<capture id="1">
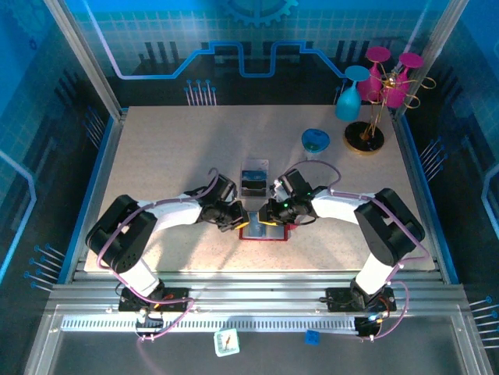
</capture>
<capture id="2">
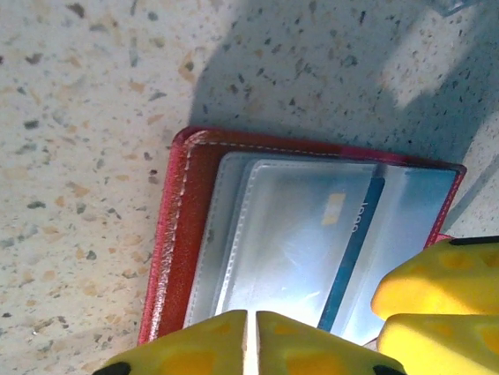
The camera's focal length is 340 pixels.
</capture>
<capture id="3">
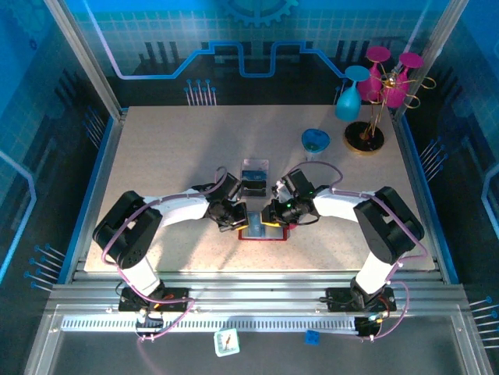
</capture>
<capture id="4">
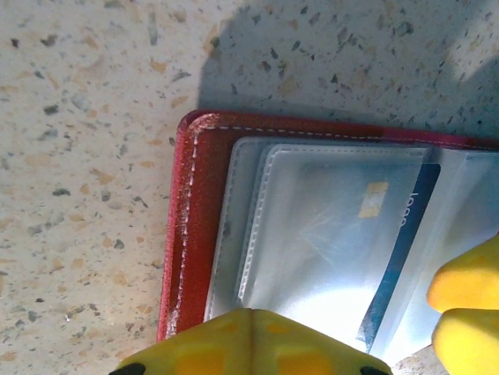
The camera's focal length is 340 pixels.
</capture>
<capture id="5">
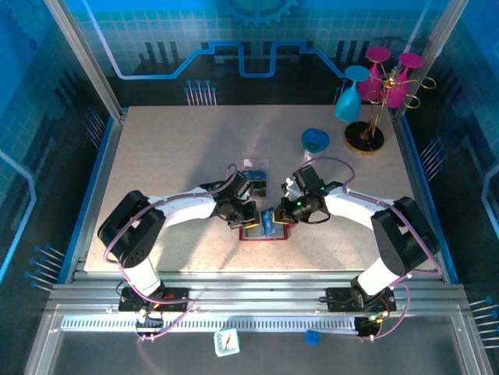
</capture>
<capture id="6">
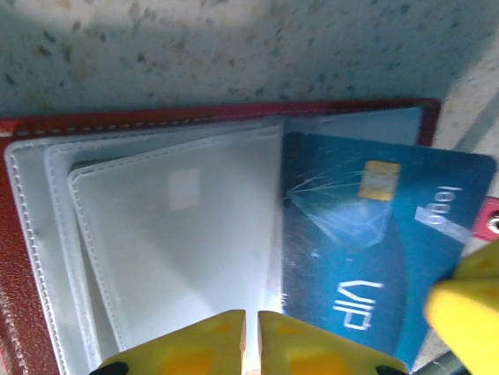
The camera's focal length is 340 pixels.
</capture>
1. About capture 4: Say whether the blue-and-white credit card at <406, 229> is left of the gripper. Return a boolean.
false
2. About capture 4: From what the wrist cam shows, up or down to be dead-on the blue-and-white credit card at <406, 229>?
The gripper, to aim squarely at the blue-and-white credit card at <406, 229>, must move in the image up.
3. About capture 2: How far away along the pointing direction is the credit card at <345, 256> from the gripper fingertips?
Counting only the direction the gripper points, the credit card at <345, 256> is ahead of the jaw tips by 40 mm.
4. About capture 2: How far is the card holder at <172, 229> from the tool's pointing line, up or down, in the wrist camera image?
Aligning the fingers with the card holder at <172, 229>, as seen in the wrist camera, takes a vertical move of 30 mm up.
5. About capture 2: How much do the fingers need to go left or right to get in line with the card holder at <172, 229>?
The sideways correction needed to align the end effector with the card holder at <172, 229> is 19 mm to the left.
